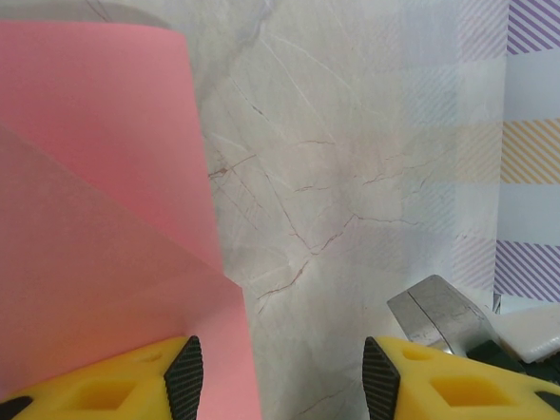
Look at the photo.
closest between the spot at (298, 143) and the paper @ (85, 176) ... paper @ (85, 176)
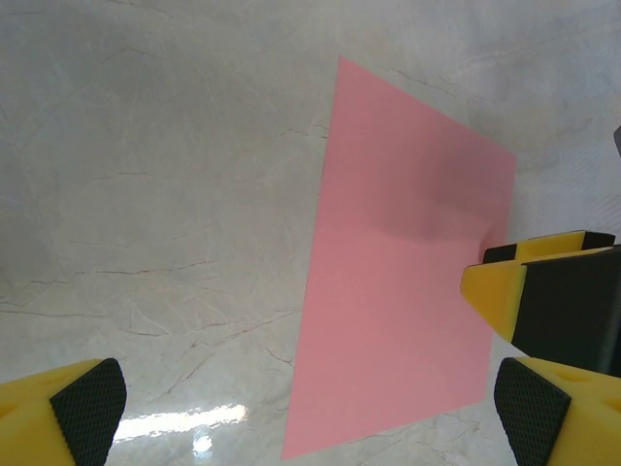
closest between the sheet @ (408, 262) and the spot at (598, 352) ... spot at (598, 352)
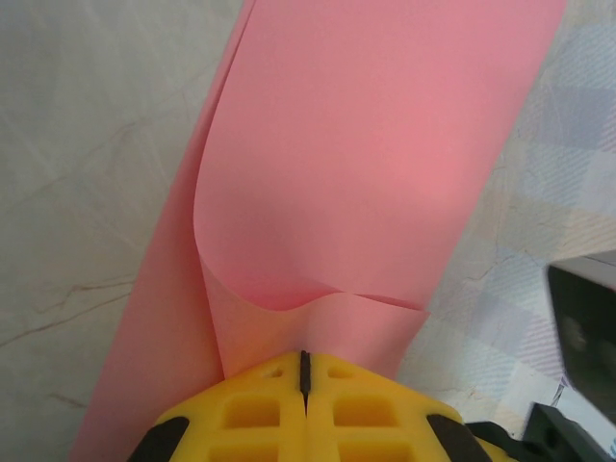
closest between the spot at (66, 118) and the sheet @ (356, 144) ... spot at (66, 118)
